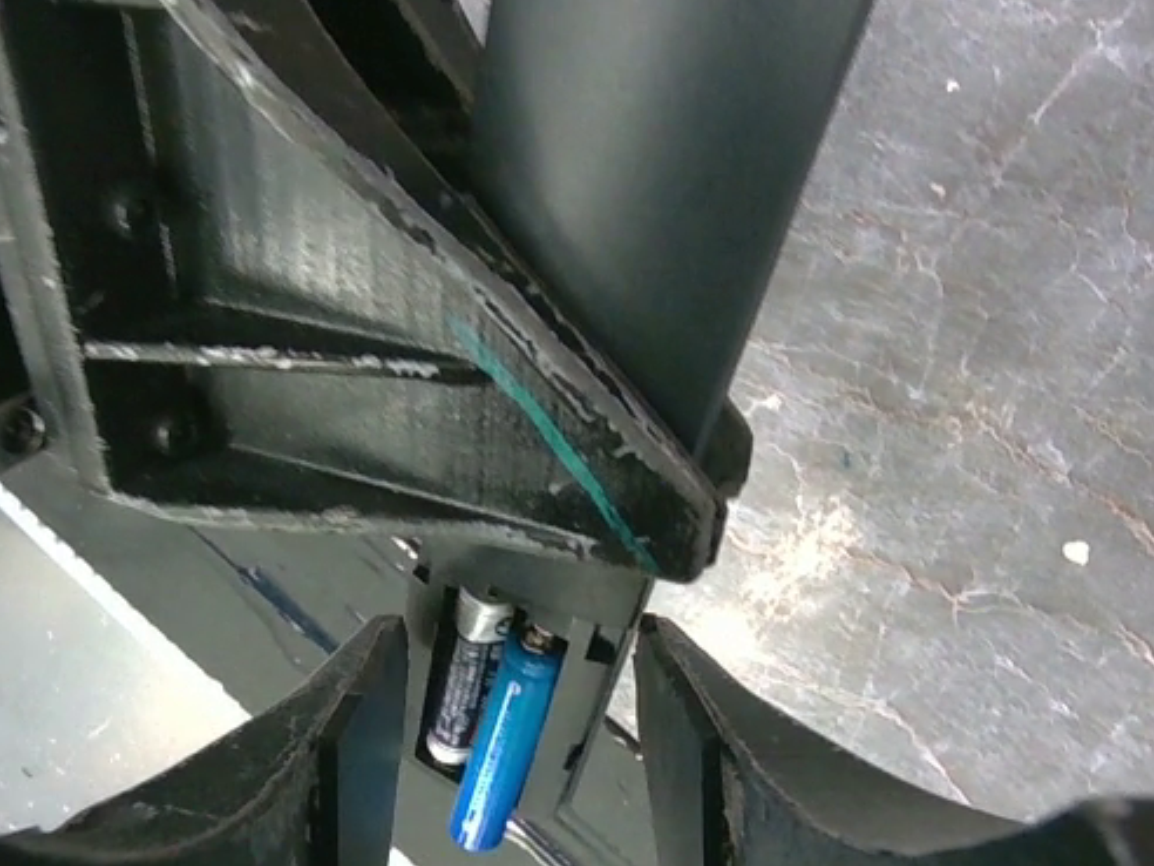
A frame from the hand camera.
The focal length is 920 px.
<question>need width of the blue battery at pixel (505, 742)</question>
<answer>about 0.4 inches</answer>
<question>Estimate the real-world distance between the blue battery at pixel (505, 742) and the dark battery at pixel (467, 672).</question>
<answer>about 0.5 inches</answer>
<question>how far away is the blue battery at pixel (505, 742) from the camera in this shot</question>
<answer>about 6.0 inches</answer>
